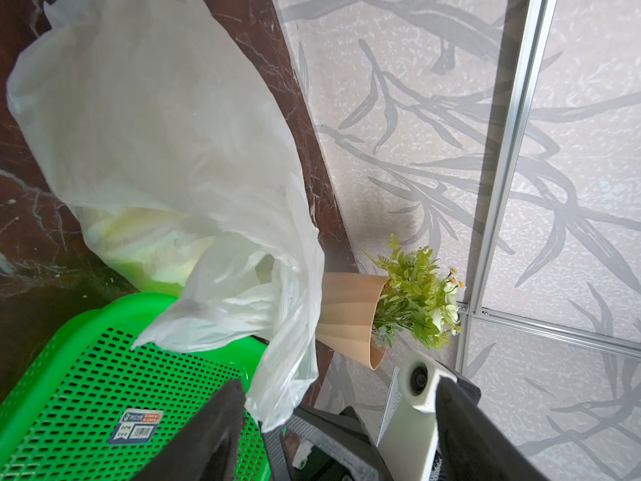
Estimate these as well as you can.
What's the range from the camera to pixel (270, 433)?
15.9 cm
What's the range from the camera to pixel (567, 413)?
65.2 cm
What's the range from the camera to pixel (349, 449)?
16.4 cm
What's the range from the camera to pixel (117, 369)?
31.5 cm
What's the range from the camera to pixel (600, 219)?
49.5 cm
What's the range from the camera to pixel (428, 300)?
47.6 cm
